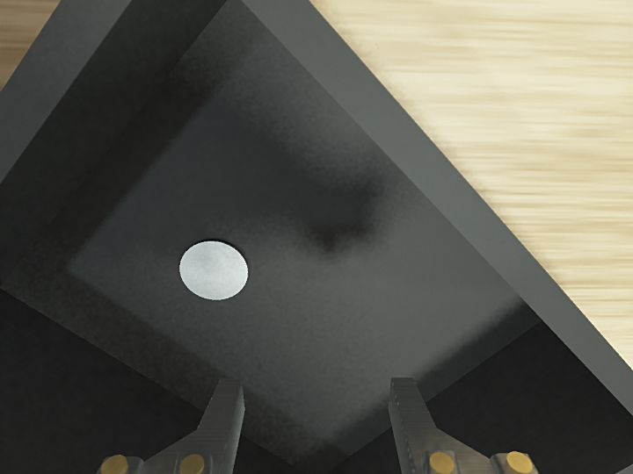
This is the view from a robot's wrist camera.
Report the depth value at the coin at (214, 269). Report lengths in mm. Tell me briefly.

Around 150 mm.

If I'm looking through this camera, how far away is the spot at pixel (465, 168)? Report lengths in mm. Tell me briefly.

Close to 144 mm.

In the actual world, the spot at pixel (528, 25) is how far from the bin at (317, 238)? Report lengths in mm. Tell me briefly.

That's roughly 96 mm.

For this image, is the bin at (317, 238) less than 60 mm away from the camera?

No

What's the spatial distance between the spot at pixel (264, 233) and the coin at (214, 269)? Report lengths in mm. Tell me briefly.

It comes to 24 mm.

